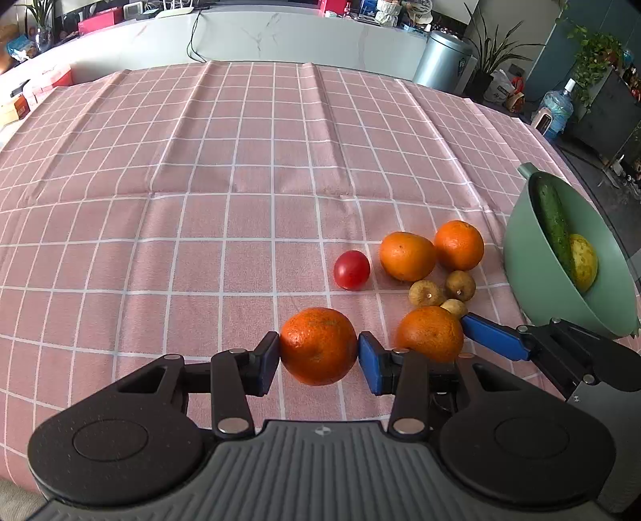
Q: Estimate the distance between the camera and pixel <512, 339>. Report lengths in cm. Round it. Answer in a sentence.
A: The distance between the lens and pixel <512, 339> is 15 cm.
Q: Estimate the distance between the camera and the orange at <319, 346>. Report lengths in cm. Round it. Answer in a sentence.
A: The distance between the lens and the orange at <319, 346> is 14 cm.
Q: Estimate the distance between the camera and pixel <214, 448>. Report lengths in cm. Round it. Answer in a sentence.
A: The distance between the lens and pixel <214, 448> is 5 cm.
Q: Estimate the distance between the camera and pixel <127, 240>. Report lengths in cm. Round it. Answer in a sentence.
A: The distance between the lens and pixel <127, 240> is 21 cm.
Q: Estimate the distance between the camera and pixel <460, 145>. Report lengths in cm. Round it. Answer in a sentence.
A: The distance between the lens and pixel <460, 145> is 38 cm.
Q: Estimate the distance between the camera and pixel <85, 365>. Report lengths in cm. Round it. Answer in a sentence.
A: The distance between the lens and pixel <85, 365> is 15 cm.
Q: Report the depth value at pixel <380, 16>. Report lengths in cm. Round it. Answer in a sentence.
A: The camera sees pixel <380, 16> at a depth of 124 cm.
